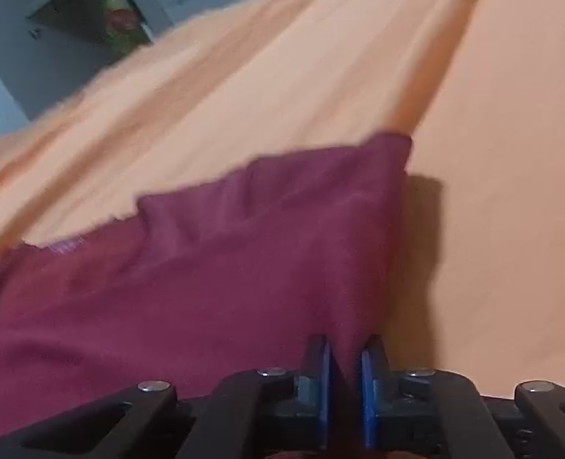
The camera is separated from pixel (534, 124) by 22.5 cm.
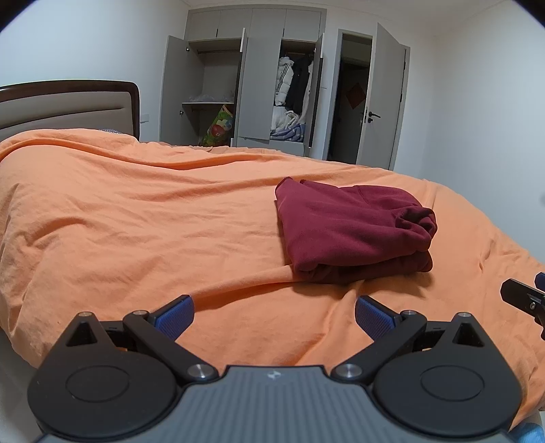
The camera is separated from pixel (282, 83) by 276.9 cm.
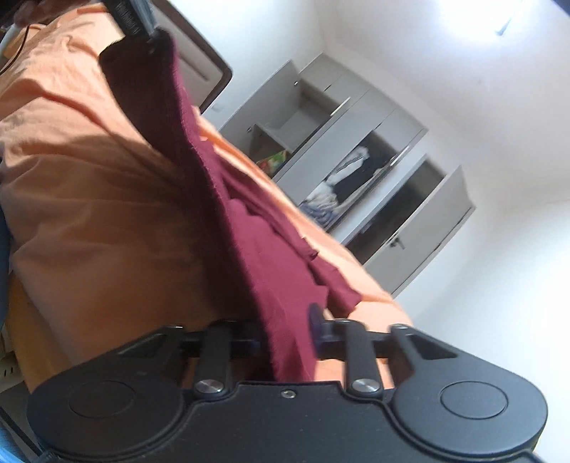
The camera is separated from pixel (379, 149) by 304.6 cm.
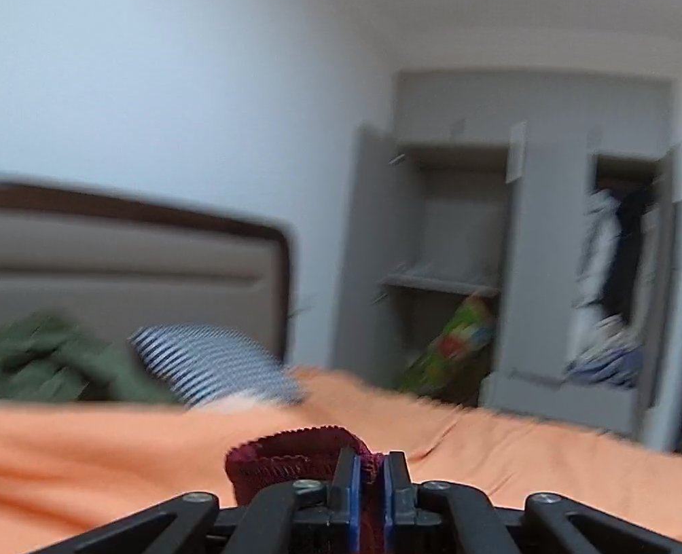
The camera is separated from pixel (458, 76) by 299.6 cm.
